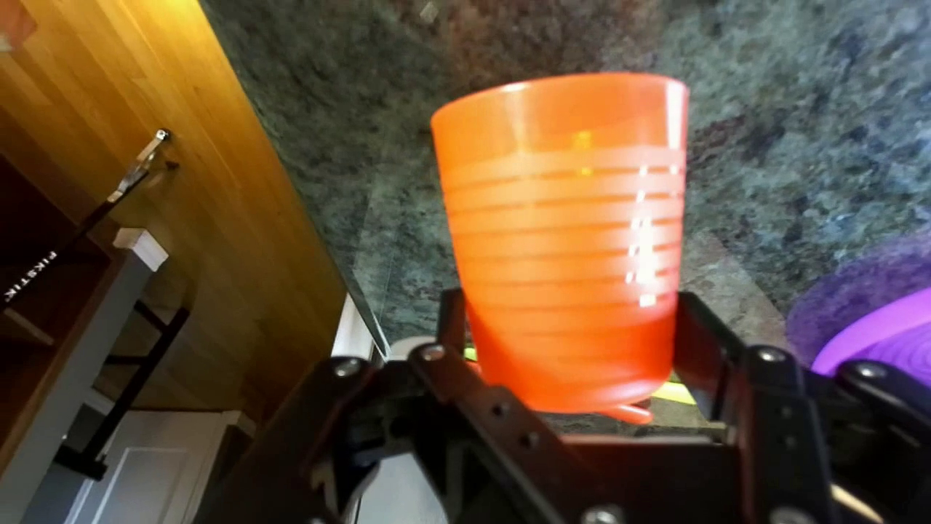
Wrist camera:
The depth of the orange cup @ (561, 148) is 5 inches.
